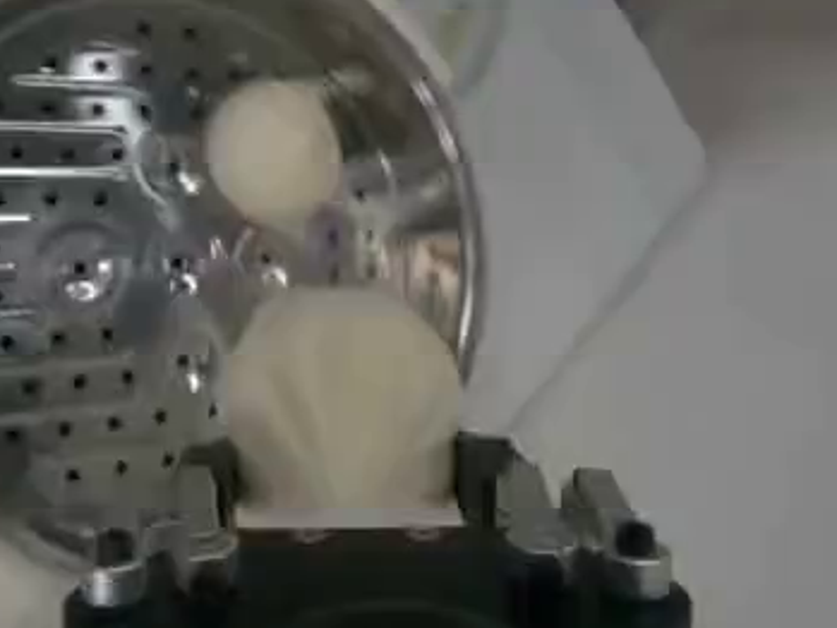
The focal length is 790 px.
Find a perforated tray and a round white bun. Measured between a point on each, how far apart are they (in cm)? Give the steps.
Perforated tray: pixel (51, 274), depth ≈ 39.3 cm
Round white bun: pixel (272, 149), depth ≈ 36.5 cm
Difference in the image plane ≈ 12.6 cm
Depth difference = 39.3 - 36.5 = 2.8 cm
Distance = √(difference in the image plane² + depth difference²) = √(12.6² + 2.8²) = 12.9 cm
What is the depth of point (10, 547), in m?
0.322
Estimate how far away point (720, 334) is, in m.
0.618
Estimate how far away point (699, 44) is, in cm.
115.0
